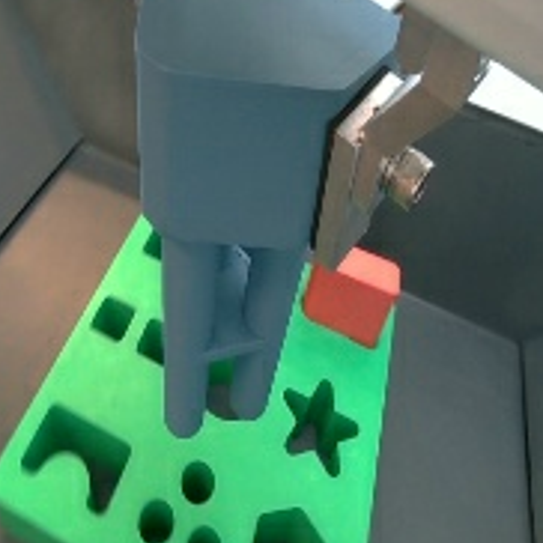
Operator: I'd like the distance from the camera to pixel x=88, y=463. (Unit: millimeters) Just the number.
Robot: 338
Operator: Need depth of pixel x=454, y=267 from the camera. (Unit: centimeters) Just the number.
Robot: 46.7
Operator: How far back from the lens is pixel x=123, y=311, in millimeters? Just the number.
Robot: 366
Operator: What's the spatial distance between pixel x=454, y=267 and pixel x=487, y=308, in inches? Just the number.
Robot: 1.8
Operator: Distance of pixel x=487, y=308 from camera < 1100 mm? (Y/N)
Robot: Y.
